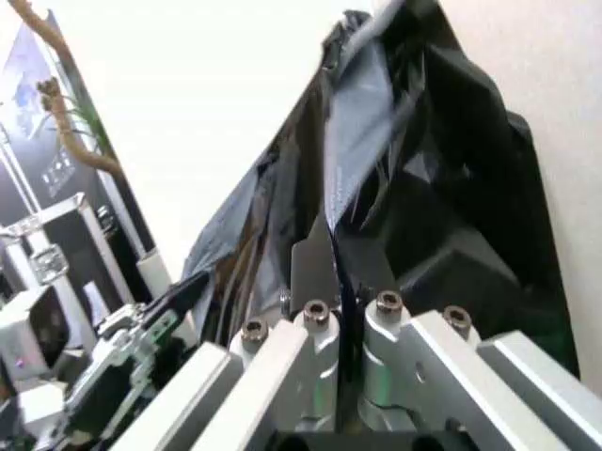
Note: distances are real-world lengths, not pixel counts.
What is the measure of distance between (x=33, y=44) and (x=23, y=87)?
0.708ft

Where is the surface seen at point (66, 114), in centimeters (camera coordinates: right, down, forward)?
(-78.6, -29.1, 103.8)

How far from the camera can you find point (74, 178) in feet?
4.42

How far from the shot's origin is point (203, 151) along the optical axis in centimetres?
58.5

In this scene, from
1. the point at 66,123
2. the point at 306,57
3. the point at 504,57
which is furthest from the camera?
the point at 66,123

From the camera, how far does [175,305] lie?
0.859 feet

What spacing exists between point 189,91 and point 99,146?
751 millimetres

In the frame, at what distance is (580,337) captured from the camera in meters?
0.38

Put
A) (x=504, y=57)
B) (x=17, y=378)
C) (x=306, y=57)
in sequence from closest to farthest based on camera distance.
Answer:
(x=17, y=378), (x=504, y=57), (x=306, y=57)

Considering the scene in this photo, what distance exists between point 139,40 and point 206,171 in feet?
0.71

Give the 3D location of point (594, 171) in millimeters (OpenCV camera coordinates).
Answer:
(320, -45, 325)

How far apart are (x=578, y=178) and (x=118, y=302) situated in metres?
1.21

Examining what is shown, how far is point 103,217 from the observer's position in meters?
1.32

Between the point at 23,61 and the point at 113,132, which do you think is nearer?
the point at 113,132

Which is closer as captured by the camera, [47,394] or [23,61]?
[47,394]

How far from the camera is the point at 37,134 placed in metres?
1.38

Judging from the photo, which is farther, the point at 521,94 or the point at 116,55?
the point at 116,55

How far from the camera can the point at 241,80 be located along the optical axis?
0.50m

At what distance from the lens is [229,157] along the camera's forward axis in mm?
559

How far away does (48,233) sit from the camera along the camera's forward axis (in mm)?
964

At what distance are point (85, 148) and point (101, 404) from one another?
3.504ft

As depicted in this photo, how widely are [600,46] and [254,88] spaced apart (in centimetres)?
41.5

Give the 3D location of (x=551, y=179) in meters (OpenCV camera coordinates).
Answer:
(0.291, -0.041, 0.344)
